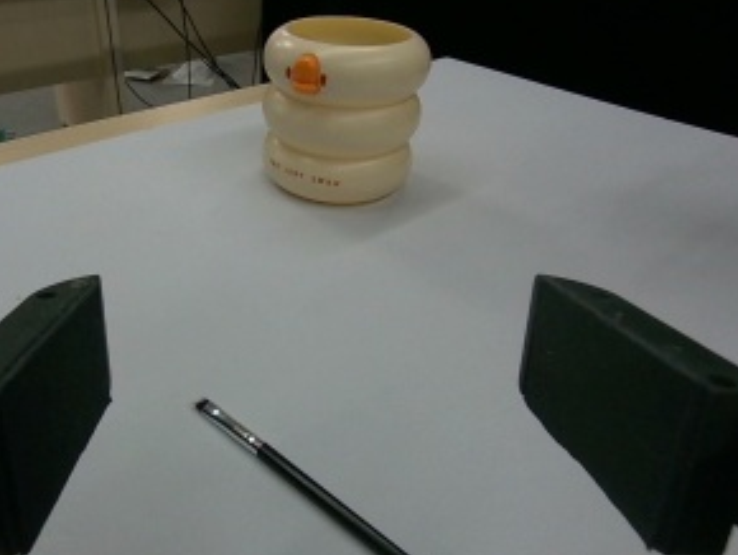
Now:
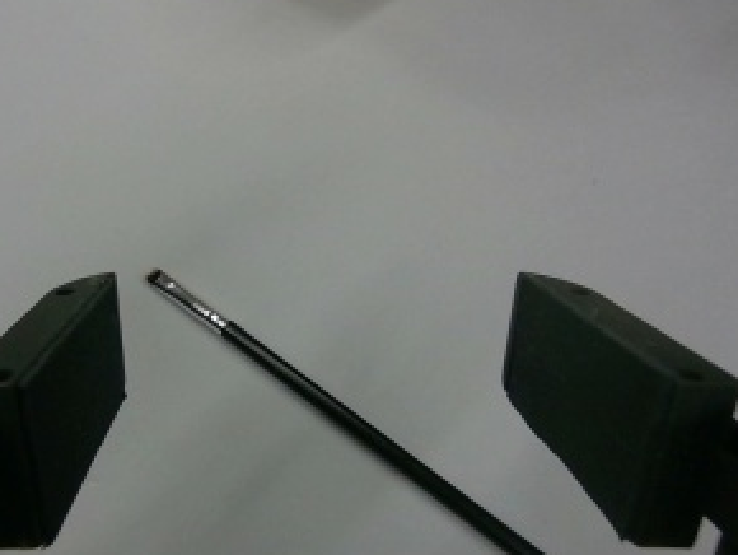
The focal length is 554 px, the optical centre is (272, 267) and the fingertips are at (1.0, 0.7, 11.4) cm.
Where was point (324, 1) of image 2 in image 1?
[345, 221]
